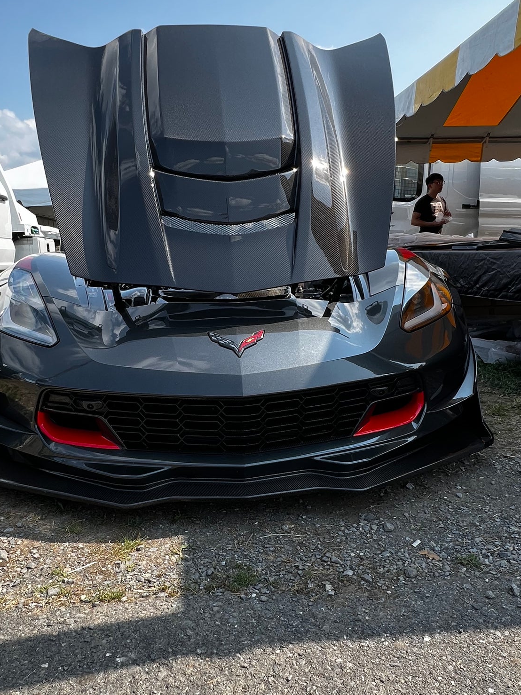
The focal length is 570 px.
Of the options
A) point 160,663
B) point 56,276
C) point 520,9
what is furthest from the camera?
point 520,9

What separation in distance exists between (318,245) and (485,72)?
5591mm

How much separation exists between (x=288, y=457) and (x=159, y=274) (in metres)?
0.79

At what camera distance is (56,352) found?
1.79 m

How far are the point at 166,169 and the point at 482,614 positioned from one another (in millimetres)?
1881

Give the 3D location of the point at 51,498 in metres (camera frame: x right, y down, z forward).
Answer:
(-0.69, 0.50, 1.84)

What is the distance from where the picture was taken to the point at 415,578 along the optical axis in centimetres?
151

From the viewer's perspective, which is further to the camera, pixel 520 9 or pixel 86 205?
pixel 520 9

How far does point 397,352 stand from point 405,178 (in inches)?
297

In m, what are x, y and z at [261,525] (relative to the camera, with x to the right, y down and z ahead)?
(0.00, 0.56, 1.77)

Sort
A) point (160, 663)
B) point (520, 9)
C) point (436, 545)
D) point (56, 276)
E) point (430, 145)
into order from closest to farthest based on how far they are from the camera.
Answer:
point (160, 663) → point (436, 545) → point (56, 276) → point (520, 9) → point (430, 145)

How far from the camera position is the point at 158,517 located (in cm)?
180

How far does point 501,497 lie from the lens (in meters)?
1.95

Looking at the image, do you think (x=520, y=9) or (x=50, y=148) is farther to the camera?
(x=520, y=9)

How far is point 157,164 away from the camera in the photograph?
2.30 meters

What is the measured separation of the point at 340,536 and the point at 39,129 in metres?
1.98

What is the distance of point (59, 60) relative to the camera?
2504 mm

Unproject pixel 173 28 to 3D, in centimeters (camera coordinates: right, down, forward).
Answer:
(-40, -145, 263)

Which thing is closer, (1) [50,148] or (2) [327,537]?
(2) [327,537]

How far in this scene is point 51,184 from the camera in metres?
2.31

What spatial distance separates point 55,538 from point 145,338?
0.67 meters

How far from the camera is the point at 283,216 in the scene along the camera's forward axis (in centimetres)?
226

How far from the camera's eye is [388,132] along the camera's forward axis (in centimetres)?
253
